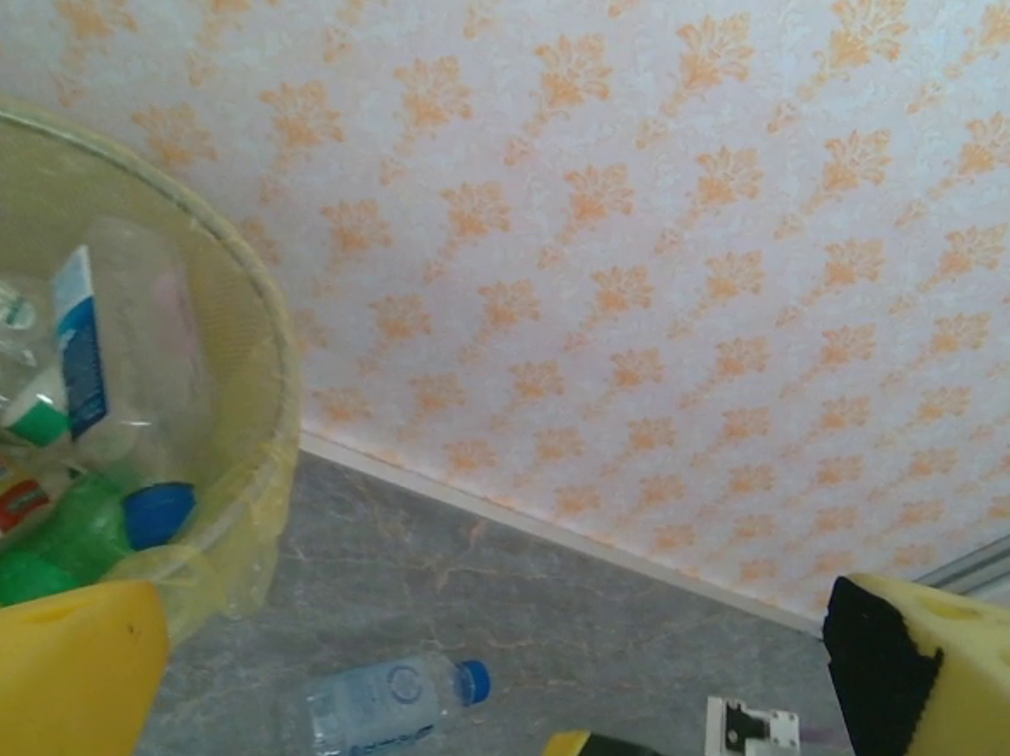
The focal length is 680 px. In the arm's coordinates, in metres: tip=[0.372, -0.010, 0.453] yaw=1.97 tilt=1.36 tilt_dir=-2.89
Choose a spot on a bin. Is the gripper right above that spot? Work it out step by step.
Bin: at (25, 176)
Going straight down, the gripper lands: below the picture
Gap right in the picture ~ -0.163 m
Gap up in the picture ~ 0.269 m
Picture right, in the arm's axes = (cos(yaw), sin(yaw)) = (cos(1.97), sin(1.97)) = (-0.389, 0.921)
Picture up, in the arm's axes = (-sin(yaw), cos(yaw)) = (-0.921, -0.389)
Move = gap right * picture right + gap up * picture up = -0.163 * (-0.389, 0.921) + 0.269 * (-0.921, -0.389) = (-0.184, -0.255) m
New position = tip + move = (0.372, -0.010) + (-0.184, -0.255) = (0.188, -0.265) m
Length of the move = sqrt((-0.184)**2 + (-0.255)**2) = 0.314 m
Lined up (within 0.02 m)? 0.314 >= 0.02, so no
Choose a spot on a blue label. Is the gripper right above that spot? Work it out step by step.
Blue label: at (78, 328)
Going straight down, the gripper lands: below the picture
Gap right in the picture ~ -0.102 m
Gap up in the picture ~ 0.195 m
Picture right, in the arm's axes = (cos(yaw), sin(yaw)) = (cos(1.97), sin(1.97)) = (-0.389, 0.921)
Picture up, in the arm's axes = (-sin(yaw), cos(yaw)) = (-0.921, -0.389)
Move = gap right * picture right + gap up * picture up = -0.102 * (-0.389, 0.921) + 0.195 * (-0.921, -0.389) = (-0.140, -0.170) m
New position = tip + move = (0.372, -0.010) + (-0.140, -0.170) = (0.232, -0.180) m
Length of the move = sqrt((-0.140)**2 + (-0.170)**2) = 0.220 m
Lined up (within 0.02 m)? 0.220 >= 0.02, so no
